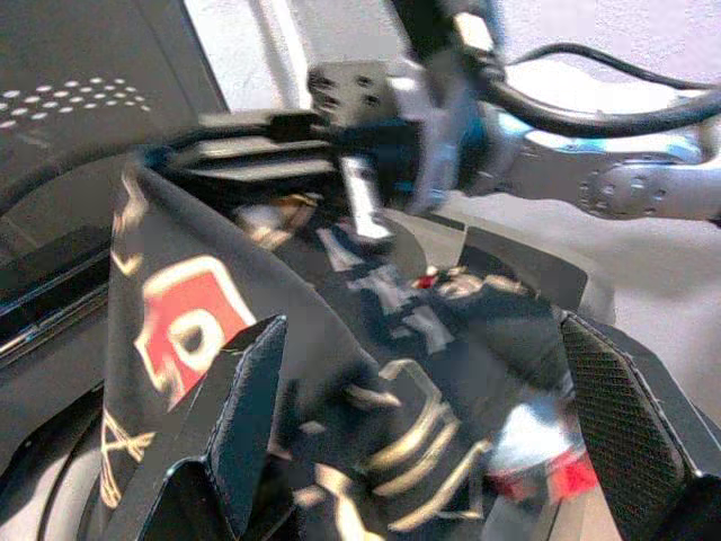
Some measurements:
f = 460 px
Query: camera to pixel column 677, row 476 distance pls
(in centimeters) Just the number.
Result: 6.5
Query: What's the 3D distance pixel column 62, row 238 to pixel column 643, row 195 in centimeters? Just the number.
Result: 43.6
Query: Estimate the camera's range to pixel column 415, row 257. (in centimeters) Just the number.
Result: 39.6
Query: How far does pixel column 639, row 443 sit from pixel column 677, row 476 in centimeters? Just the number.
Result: 1.0
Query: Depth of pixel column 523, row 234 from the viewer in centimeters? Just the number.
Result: 37.4
